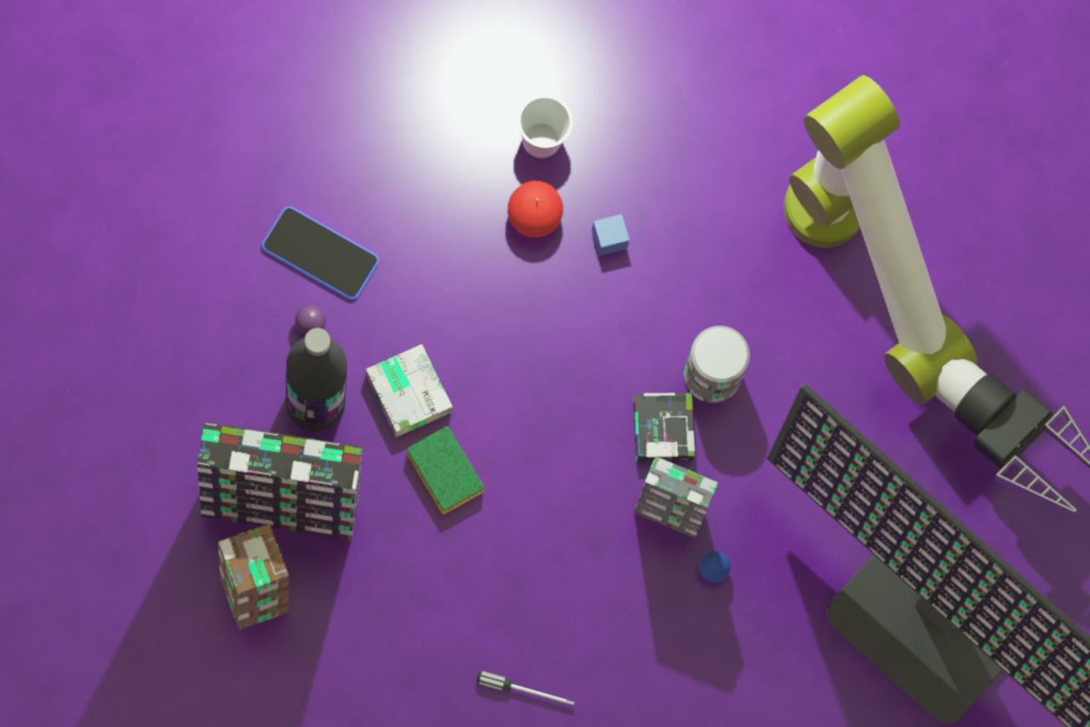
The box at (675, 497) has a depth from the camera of 5.1 m.
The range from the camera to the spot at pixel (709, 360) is 5.2 m.
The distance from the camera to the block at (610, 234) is 5.3 m.
